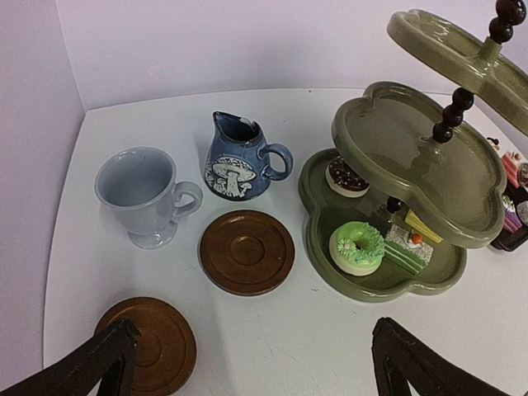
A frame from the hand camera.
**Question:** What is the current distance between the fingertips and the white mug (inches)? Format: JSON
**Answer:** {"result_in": 10.5}

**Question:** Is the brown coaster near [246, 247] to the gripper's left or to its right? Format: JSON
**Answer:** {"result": "left"}

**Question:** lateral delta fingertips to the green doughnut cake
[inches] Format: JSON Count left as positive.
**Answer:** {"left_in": -4.8}

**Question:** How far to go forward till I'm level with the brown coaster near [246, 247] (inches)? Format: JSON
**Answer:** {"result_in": 8.1}

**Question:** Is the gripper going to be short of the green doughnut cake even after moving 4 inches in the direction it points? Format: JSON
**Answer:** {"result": true}

